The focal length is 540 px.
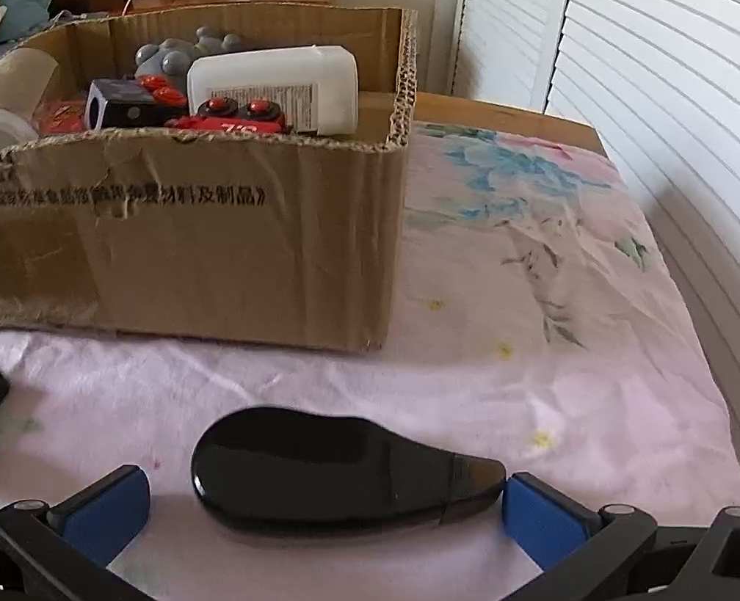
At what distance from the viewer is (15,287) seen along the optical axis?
0.171 m

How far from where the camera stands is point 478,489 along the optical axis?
5.54 inches

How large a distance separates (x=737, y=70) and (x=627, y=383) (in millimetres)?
305

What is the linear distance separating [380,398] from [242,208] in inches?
2.94

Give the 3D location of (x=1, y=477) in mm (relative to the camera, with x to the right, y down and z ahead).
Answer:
(-117, 55, 139)

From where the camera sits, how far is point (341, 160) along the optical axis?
0.449 feet

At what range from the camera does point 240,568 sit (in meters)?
0.129

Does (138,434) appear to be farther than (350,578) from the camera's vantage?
Yes

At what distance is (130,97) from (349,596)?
24.0 centimetres

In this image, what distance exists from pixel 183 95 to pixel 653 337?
27.0cm

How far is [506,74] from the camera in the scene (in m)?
0.964

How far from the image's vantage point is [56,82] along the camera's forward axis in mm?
326

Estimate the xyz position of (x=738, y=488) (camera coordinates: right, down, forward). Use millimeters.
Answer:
(129, 61, 149)

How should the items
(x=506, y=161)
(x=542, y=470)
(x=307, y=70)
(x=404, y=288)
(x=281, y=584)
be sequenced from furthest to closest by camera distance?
(x=506, y=161) → (x=307, y=70) → (x=404, y=288) → (x=542, y=470) → (x=281, y=584)

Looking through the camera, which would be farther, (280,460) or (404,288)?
(404,288)

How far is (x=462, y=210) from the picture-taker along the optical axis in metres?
0.269

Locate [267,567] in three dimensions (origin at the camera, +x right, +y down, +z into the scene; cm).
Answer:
(-2.6, 7.0, 13.0)

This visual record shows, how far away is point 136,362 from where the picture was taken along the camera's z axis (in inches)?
7.08

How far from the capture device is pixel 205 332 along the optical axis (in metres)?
0.180

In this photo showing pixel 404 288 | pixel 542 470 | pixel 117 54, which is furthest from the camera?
pixel 117 54

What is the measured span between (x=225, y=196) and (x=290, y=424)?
0.221 ft

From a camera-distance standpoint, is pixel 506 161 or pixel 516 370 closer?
pixel 516 370

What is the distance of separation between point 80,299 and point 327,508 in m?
0.112
